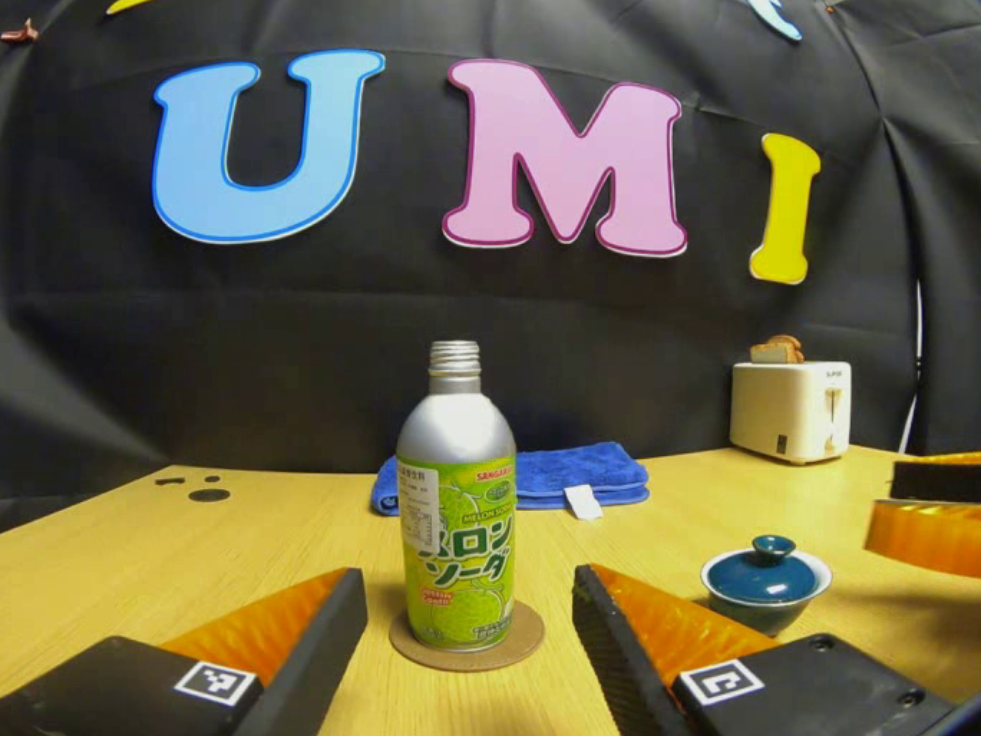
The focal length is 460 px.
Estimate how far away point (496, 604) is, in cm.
20.9
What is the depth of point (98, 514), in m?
0.347
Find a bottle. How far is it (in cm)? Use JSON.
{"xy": [453, 449], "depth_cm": 20.0}
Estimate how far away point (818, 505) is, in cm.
35.7
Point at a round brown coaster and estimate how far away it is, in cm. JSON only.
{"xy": [511, 650], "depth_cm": 20.5}
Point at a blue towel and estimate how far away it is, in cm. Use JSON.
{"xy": [550, 471], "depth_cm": 50.1}
